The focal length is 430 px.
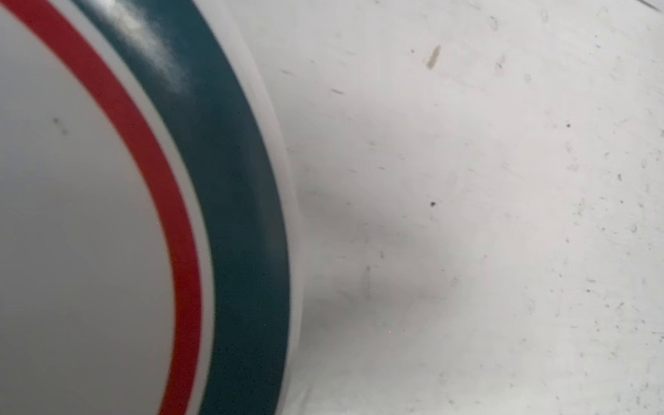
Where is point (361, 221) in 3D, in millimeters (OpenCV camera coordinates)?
(9, 4, 124)

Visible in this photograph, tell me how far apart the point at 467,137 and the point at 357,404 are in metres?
0.085

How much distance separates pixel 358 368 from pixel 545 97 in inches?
4.45

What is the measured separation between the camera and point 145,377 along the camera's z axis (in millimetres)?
100

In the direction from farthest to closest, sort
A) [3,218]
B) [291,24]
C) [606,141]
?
[606,141] > [291,24] > [3,218]

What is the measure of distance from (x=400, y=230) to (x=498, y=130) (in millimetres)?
50

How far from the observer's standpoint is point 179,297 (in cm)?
10.3

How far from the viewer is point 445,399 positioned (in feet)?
0.445

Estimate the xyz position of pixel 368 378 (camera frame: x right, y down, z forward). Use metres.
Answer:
(0.011, 0.047, 0.125)

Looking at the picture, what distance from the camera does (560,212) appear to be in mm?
158

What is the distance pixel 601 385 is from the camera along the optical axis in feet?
0.555

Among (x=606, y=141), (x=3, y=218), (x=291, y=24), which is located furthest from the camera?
(x=606, y=141)

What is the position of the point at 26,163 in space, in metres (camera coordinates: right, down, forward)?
(-0.058, -0.008, 0.094)

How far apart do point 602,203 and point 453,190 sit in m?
0.082

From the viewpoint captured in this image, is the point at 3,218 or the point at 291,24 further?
the point at 291,24

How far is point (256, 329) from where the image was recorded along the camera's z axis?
10.7 cm

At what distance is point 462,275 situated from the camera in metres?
0.138

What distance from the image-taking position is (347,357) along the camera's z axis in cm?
12.2

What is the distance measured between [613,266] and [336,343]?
13.2 cm

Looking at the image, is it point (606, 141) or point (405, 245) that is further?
point (606, 141)

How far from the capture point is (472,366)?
0.140 meters

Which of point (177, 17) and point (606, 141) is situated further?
point (606, 141)

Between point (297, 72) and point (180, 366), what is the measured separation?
0.236 feet
